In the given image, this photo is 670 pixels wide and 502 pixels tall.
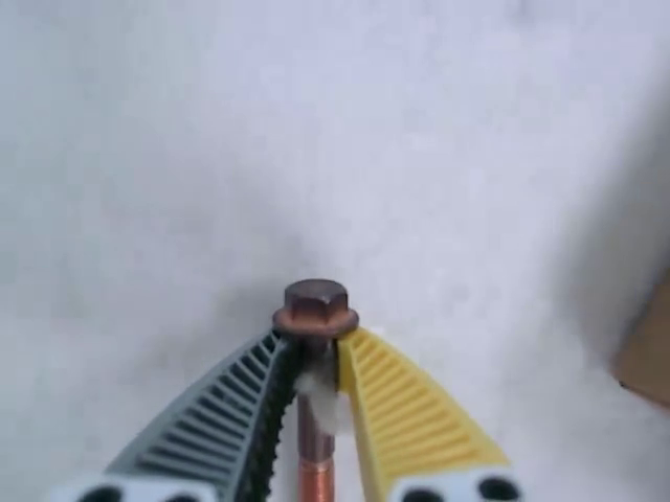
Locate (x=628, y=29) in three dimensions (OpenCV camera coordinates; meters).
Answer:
(0.102, -0.078, 0.164)

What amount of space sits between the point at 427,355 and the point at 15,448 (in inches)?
5.04

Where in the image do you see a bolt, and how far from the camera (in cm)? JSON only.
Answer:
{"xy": [314, 305], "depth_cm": 11.9}

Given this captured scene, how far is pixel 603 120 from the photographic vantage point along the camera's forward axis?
0.16 meters

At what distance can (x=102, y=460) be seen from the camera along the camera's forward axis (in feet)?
0.47

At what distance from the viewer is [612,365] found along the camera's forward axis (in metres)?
0.16

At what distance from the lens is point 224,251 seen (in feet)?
0.48

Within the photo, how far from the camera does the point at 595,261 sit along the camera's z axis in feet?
0.53

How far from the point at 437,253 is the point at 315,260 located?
4.0 cm

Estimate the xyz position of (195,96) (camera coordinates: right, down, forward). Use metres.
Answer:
(-0.043, -0.048, 0.146)

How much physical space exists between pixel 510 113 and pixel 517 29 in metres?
0.03

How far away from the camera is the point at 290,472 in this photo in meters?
0.15

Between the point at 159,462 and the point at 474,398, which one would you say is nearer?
the point at 159,462

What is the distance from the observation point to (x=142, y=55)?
14.4 centimetres

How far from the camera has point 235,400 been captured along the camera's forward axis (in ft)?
0.32

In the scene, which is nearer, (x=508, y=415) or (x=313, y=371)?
(x=313, y=371)

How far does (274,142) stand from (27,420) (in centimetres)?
11.1

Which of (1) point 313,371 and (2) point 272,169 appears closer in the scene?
(1) point 313,371
